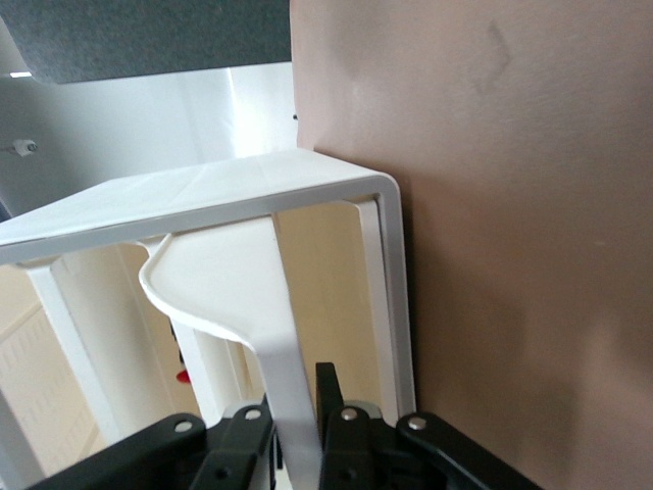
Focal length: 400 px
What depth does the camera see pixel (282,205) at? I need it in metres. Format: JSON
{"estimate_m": 0.241}
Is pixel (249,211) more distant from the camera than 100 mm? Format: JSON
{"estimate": true}
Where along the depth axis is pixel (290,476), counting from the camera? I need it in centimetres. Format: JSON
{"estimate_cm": 12.6}
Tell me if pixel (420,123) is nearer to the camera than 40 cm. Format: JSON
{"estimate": true}
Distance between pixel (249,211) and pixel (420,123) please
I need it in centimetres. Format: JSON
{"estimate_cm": 11.3}
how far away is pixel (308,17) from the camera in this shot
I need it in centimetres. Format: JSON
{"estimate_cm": 45.1}
